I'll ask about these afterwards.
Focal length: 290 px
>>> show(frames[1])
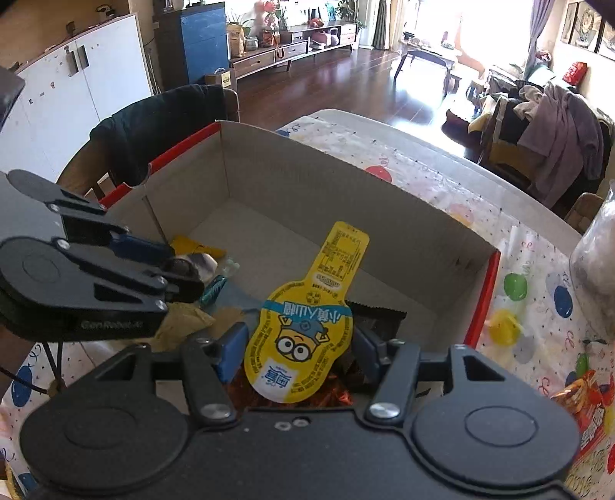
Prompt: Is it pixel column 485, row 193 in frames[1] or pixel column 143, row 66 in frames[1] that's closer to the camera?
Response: pixel column 485, row 193 in frames[1]

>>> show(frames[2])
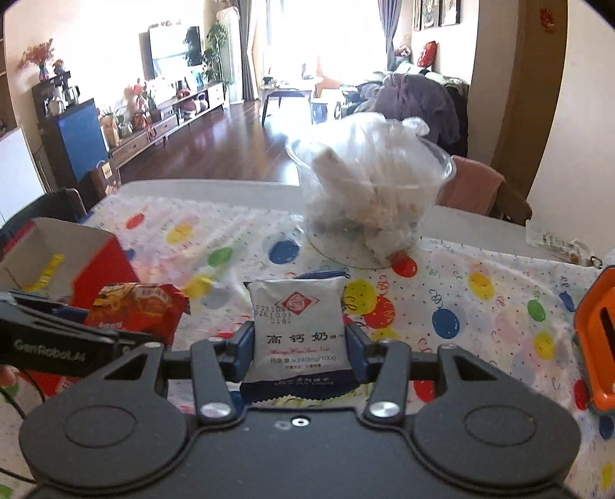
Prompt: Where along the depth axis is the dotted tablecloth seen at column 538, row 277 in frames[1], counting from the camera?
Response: about 28.7 centimeters

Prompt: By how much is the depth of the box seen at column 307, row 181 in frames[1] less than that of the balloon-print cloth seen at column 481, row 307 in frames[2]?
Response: 9.0 centimeters

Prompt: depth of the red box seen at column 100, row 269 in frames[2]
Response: about 27.8 centimeters

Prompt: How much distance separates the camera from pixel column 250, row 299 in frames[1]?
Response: about 25.5 centimeters

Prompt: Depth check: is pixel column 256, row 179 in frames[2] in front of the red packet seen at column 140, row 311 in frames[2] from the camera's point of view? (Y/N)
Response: N

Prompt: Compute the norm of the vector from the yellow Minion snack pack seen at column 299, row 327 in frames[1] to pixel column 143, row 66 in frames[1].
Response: about 195.3 centimeters

